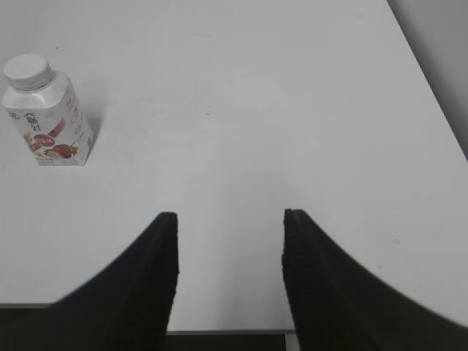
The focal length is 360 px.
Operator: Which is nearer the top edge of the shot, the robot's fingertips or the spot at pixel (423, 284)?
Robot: the robot's fingertips
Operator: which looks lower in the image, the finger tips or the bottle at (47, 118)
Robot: the finger tips
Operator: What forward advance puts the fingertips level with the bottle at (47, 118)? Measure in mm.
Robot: approx. 246 millimeters
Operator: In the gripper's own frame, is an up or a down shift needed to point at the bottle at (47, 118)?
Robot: down
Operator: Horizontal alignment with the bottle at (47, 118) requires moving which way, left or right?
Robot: left
